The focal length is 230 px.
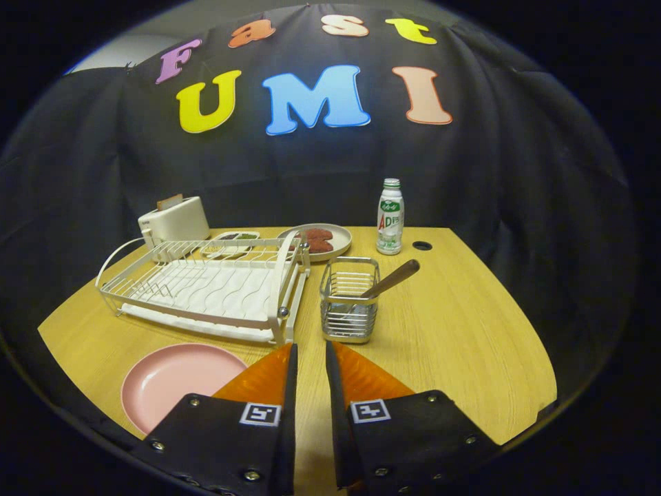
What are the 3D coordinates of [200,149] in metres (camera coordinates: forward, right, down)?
(0.684, -0.488, -0.447)

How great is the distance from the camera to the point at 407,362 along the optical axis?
0.235 meters

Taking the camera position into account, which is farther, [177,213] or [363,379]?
[177,213]

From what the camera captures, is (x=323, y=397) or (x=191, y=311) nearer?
(x=323, y=397)

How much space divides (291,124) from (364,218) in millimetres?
444

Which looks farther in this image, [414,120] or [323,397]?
[414,120]

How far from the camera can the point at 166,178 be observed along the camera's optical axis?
0.733 meters

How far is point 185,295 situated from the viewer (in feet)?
1.256

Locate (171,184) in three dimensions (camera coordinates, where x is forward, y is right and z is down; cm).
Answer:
(74.7, -66.4, -31.9)

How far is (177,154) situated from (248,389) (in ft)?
3.246

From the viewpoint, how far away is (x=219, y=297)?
379 millimetres

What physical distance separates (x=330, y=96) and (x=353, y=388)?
809 millimetres

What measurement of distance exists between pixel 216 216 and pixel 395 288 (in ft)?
2.406

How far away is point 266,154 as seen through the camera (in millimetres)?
691

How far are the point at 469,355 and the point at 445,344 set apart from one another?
1.75 inches

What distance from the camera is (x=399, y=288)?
40.4 cm

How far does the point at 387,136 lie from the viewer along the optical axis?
2.043 ft

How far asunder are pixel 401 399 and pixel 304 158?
74.9cm

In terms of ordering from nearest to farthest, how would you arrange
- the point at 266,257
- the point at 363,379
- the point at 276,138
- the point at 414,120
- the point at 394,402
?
the point at 394,402 < the point at 363,379 < the point at 266,257 < the point at 414,120 < the point at 276,138

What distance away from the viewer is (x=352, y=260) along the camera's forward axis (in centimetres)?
32.8

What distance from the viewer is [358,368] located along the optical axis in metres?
0.101

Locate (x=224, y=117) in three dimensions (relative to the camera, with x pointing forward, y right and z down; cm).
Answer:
(62.9, -37.3, -56.1)

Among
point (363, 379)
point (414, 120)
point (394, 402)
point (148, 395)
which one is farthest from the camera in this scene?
point (414, 120)
